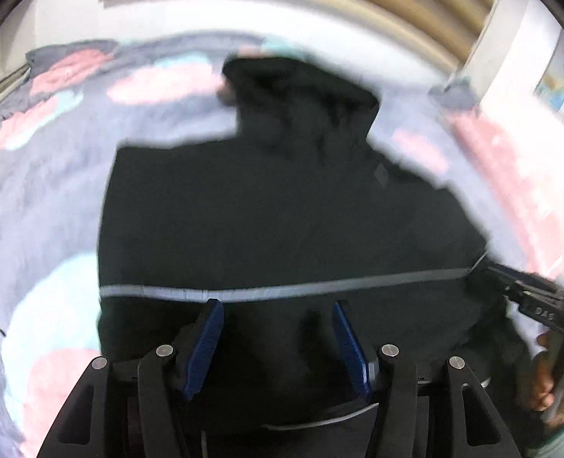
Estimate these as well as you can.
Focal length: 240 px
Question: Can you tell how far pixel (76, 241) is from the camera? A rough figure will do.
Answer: 15 cm

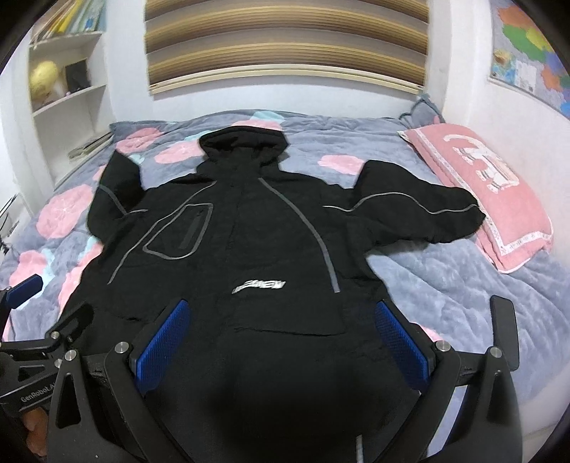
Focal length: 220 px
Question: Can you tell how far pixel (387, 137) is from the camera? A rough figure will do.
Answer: 67 cm

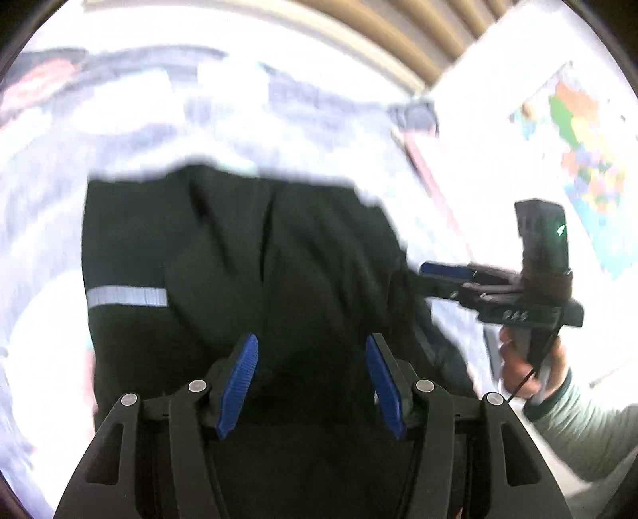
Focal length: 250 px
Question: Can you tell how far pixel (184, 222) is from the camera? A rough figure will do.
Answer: 27 cm

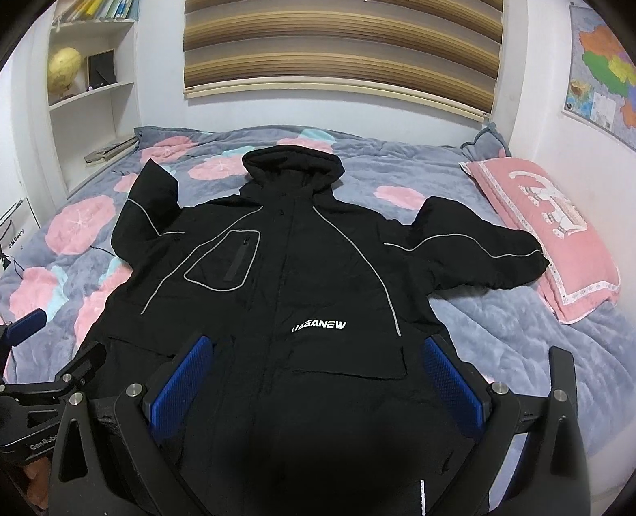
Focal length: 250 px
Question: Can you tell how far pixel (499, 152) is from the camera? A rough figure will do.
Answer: 74 cm

